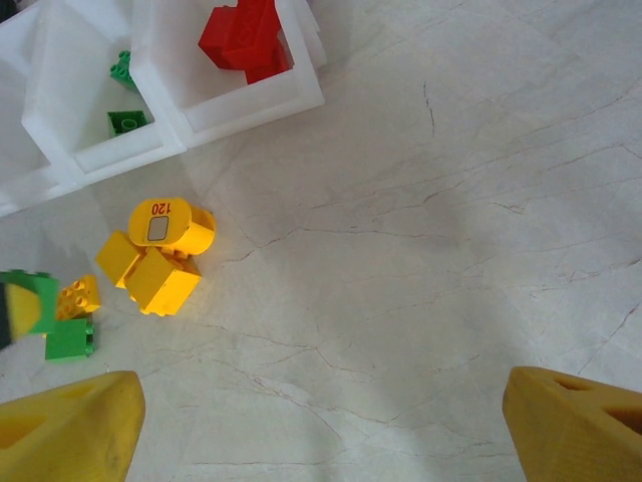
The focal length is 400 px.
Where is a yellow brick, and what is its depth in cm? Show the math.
Pixel: (162, 281)
Edges: (141, 311), (177, 259)
Size in the image = √((177 - 141)² + (311 - 259)²) = 63 px
Real size ≈ 4.5 cm
Depth = focal length × real size / size in the image = 400 × 4.5 / 63 = 28.6 cm
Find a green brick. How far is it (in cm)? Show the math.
Pixel: (70, 343)
Edges: (69, 320), (69, 359)
Size in the image = 359 - 320 = 39 px
Real size ≈ 3.2 cm
Depth = focal length × real size / size in the image = 400 × 3.2 / 39 = 32.8 cm
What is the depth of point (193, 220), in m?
0.293
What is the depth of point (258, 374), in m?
0.272
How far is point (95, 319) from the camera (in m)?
0.346
